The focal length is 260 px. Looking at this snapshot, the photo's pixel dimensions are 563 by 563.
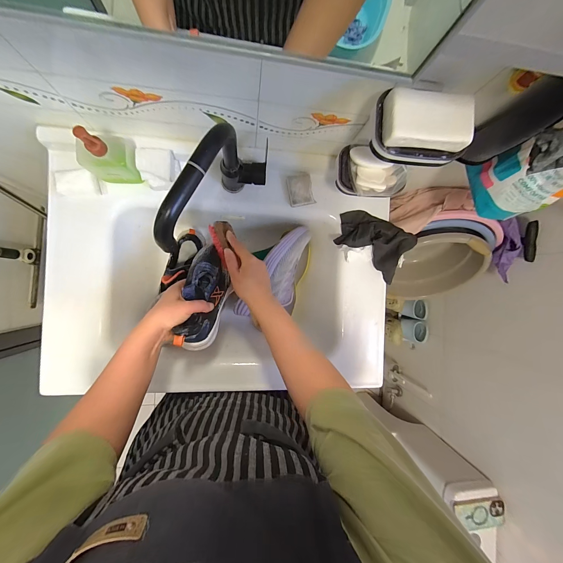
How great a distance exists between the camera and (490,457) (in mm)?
849

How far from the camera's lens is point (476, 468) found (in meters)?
0.89

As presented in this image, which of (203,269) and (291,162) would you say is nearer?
(203,269)

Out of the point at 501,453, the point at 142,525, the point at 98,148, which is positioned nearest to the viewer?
the point at 142,525

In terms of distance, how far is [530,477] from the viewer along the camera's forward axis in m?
0.73

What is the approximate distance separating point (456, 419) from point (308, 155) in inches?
43.21

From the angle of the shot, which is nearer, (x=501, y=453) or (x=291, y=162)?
(x=291, y=162)

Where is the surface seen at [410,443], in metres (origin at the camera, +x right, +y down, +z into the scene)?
(0.584, 0.732, 1.154)

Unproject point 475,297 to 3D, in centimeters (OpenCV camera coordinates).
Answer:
(68.5, 5.7, 90.0)

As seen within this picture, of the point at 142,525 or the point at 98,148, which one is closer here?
the point at 142,525

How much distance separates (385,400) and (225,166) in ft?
4.69

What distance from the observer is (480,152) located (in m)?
0.41

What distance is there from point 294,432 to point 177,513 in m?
0.27

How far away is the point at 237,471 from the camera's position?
0.25 meters

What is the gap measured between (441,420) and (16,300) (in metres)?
1.58

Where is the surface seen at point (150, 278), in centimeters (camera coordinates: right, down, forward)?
(-31.1, -0.7, 60.6)

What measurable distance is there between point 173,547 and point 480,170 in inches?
25.11

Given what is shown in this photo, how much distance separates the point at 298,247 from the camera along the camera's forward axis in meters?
0.59

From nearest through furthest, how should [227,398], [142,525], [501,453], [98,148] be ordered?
[142,525] < [98,148] < [227,398] < [501,453]

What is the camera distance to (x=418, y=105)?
312 mm

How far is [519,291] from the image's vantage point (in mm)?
762

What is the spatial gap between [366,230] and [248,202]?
266mm

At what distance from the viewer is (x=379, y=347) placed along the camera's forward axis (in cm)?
59.0
